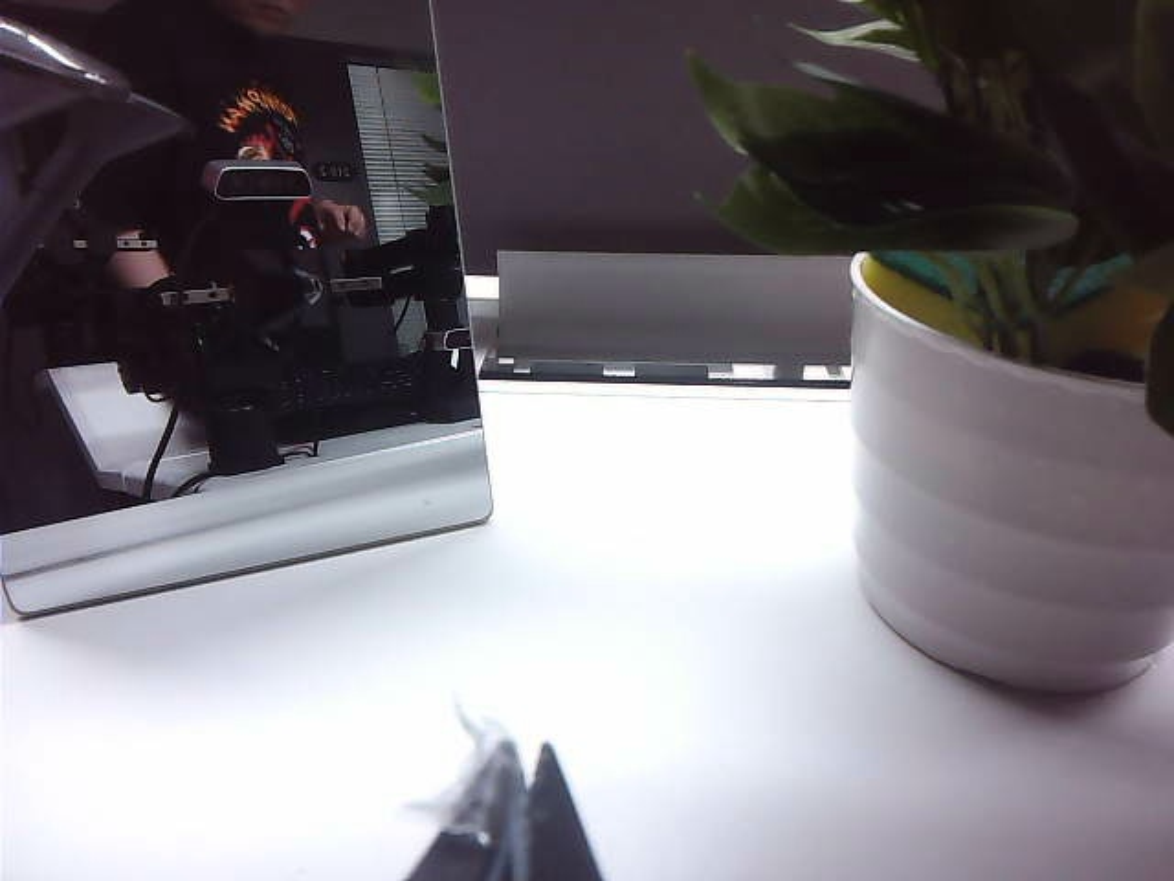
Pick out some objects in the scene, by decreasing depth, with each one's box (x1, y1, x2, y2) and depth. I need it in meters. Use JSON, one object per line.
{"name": "white plant pot", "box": [851, 255, 1174, 692], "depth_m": 0.262}
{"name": "green potted plant", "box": [690, 0, 1174, 690], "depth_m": 0.217}

